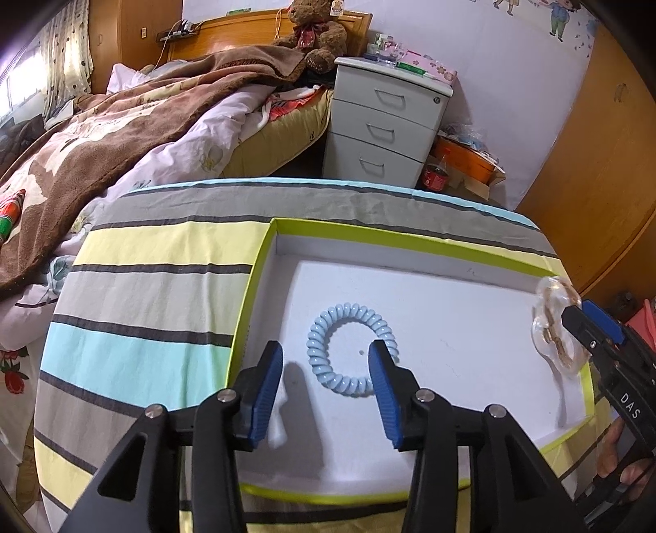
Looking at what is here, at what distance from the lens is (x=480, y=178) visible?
91.3cm

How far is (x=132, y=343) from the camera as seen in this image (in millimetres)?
126

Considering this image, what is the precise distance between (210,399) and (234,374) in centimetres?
3.1

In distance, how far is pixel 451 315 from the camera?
0.17 m

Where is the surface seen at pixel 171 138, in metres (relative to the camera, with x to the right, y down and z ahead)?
(-0.315, -0.295, 0.387)

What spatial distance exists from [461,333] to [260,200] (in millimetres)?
198

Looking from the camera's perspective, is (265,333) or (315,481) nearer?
(315,481)

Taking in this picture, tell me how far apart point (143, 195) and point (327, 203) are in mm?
198

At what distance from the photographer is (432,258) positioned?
17.6 cm

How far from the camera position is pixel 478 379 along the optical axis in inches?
5.60

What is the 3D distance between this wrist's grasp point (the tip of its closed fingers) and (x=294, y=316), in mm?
32

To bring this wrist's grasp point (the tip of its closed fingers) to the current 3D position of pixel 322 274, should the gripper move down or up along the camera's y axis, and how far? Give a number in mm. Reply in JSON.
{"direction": "up", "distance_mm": 40}

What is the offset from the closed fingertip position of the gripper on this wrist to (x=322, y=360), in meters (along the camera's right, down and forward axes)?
(-0.001, 0.008, 0.004)

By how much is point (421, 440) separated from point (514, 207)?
1.57 meters

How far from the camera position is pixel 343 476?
10.3 cm

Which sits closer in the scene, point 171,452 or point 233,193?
point 171,452

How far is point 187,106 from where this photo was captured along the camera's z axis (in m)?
0.48

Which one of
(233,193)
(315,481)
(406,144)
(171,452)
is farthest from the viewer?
(406,144)

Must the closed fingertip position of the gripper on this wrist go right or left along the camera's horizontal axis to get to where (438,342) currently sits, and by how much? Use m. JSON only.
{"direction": "right", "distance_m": 0.078}

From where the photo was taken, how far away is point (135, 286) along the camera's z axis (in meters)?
0.15

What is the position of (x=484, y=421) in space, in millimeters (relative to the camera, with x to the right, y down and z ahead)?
(55, 48, 64)

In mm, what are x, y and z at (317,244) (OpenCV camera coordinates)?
(-5, -25, 171)

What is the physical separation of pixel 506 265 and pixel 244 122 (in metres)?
0.65

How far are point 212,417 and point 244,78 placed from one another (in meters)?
0.76

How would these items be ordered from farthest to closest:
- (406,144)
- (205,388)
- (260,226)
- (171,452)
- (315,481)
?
(406,144) → (260,226) → (205,388) → (315,481) → (171,452)

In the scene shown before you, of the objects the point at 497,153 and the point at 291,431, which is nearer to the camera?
the point at 291,431

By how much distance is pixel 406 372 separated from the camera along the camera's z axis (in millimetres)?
93
